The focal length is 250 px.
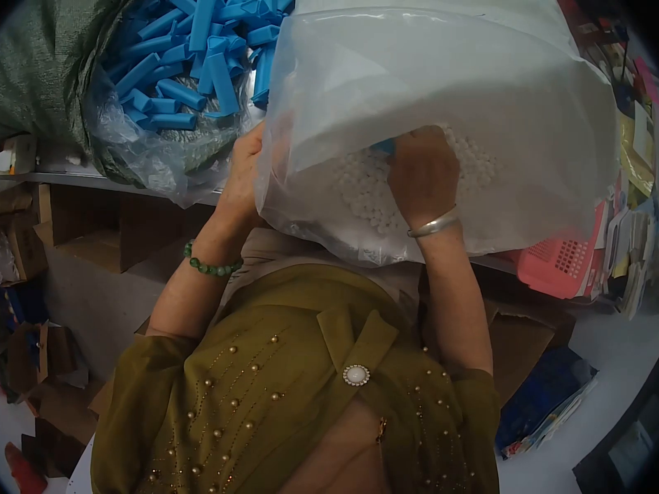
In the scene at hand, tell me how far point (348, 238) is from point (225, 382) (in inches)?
8.17

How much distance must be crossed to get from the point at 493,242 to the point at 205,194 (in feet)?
1.18

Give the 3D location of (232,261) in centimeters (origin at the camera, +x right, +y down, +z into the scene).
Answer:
(-10.6, 1.6, 26.4)

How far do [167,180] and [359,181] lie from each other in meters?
0.23

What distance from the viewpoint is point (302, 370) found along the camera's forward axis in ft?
0.60

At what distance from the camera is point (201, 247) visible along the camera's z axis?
0.23 meters

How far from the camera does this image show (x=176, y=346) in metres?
0.22

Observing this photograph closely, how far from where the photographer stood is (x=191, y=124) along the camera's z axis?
28.6 cm

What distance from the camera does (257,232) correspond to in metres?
0.41

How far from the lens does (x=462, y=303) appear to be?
0.24 m

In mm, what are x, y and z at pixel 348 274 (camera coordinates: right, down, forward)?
(26, 38, 349)

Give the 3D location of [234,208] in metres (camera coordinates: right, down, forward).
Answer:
(-0.083, -0.035, 0.212)

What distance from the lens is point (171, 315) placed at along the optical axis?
0.24 meters

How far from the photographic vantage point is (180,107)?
0.28 m

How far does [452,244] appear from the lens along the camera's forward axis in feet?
0.74
